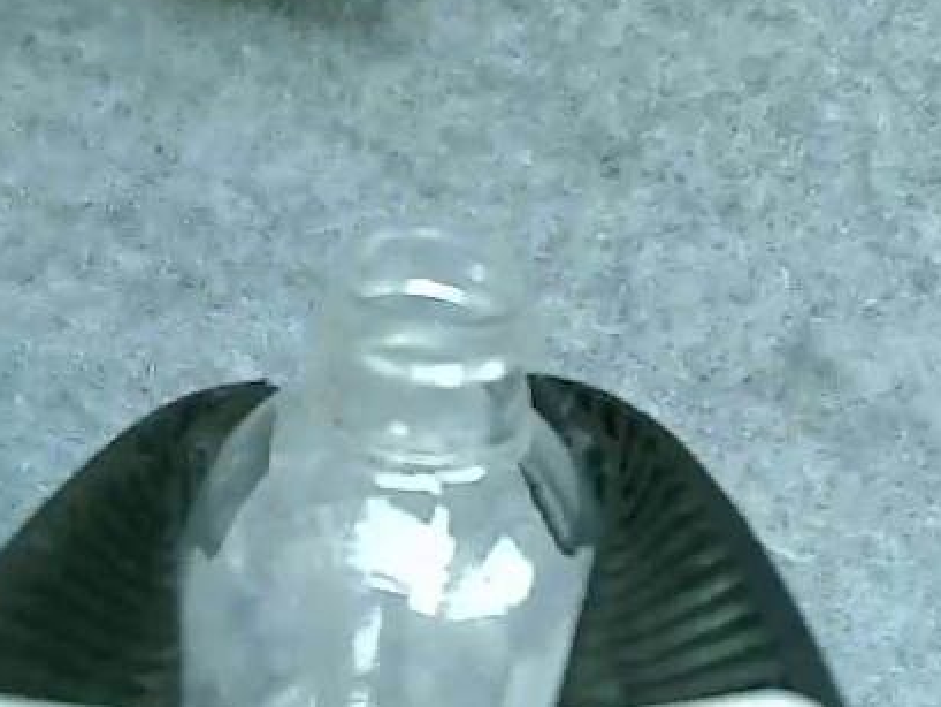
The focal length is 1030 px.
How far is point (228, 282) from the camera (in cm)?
23.3
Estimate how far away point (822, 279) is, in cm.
24.0
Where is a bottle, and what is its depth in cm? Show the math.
Position in the image: (424, 475)
Edge pixels: (204, 491), (593, 496)
Size in pixels = sqrt((593 - 204)^2 + (496 - 491)^2) = 389 px
Real size ≈ 3.9 cm
Distance from the camera = focal length * real size / size in pixels = 1030 * 3.9 / 389 = 10.3 cm
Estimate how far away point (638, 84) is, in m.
0.226
